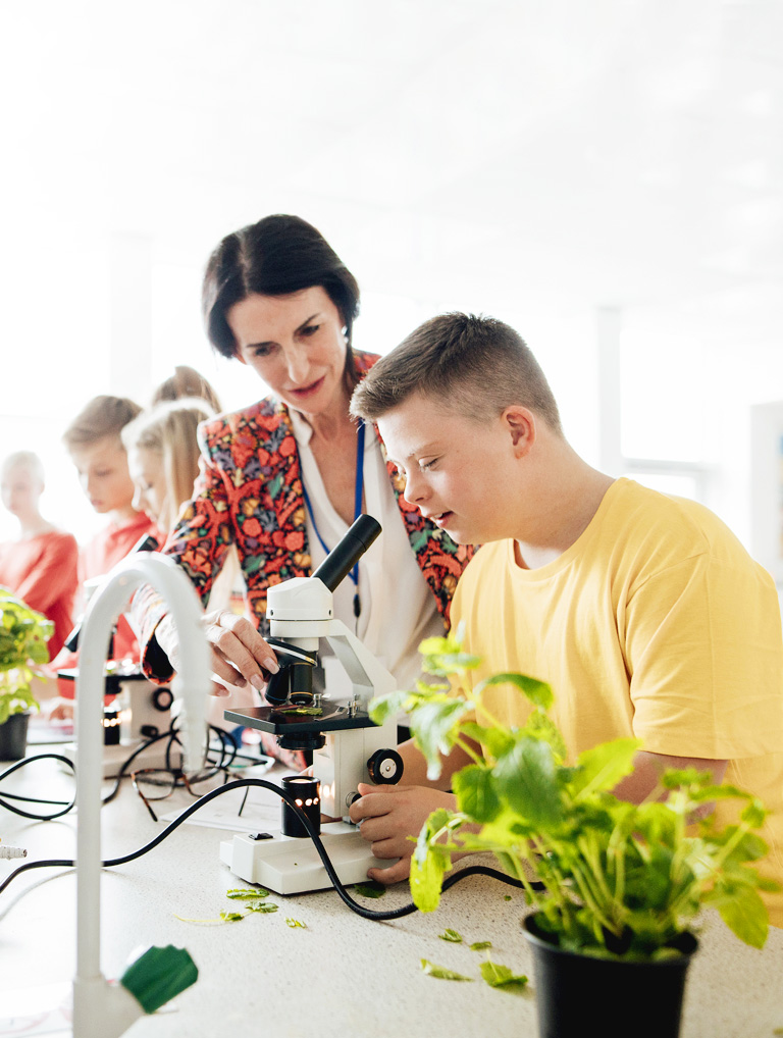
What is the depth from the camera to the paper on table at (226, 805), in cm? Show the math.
Edge pixels: (167, 821), (290, 771)
Real size parallel to the image plane: about 19.8 cm
Size in pixels = sqrt((290 - 167)^2 + (821 - 771)^2) = 133 px
Focal length: about 910 px
Distance from the camera = focal length * real size / size in pixels = 910 * 19.8 / 133 = 135.5 cm
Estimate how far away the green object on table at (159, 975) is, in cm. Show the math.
Edge pixels: (131, 994), (188, 953)
Real size parallel to the image plane: about 5.1 cm
Size in pixels = sqrt((188 - 131)^2 + (994 - 953)^2) = 70 px
Distance from the camera = focal length * real size / size in pixels = 910 * 5.1 / 70 = 66.3 cm
